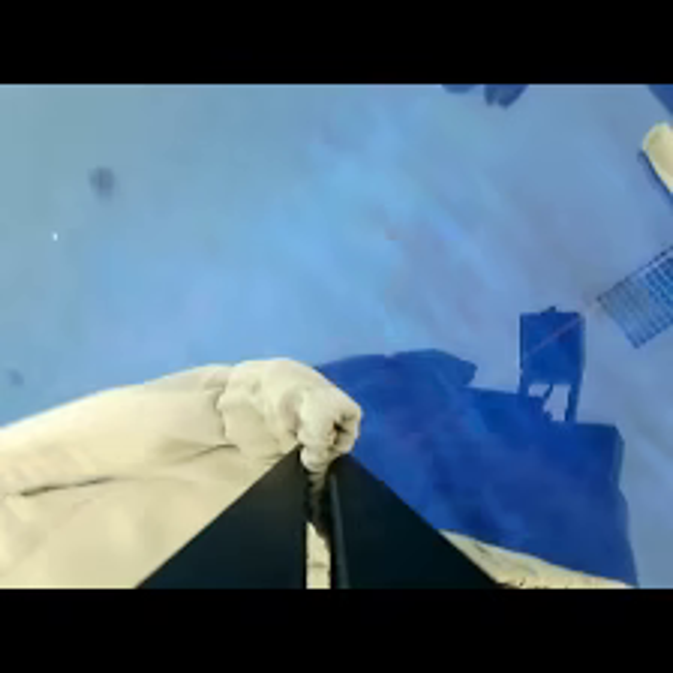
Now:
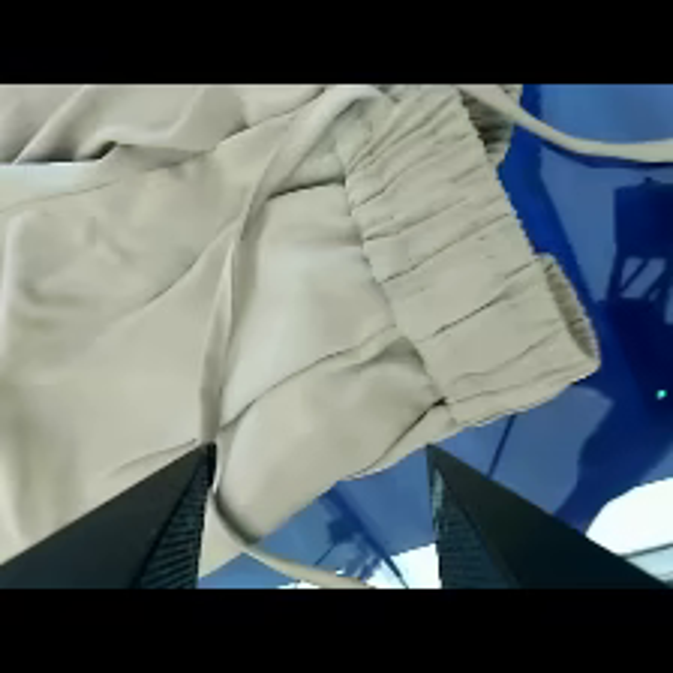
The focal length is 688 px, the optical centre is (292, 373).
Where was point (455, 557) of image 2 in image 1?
on the gripper
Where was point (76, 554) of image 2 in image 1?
on the gripper
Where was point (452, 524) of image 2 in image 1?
on the gripper
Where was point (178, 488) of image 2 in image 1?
on the gripper
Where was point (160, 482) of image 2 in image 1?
on the gripper
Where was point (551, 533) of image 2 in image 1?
on the gripper
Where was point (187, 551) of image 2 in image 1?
on the gripper
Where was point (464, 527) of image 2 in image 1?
on the gripper
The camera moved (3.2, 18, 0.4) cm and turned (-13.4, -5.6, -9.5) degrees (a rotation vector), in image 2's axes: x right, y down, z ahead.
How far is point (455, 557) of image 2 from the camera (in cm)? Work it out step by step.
Match in image 1: it moves with the camera, so can't triangulate
Depth: about 14.5 cm
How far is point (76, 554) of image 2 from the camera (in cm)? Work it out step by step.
Match in image 1: it moves with the camera, so can't triangulate
Depth: about 10.9 cm
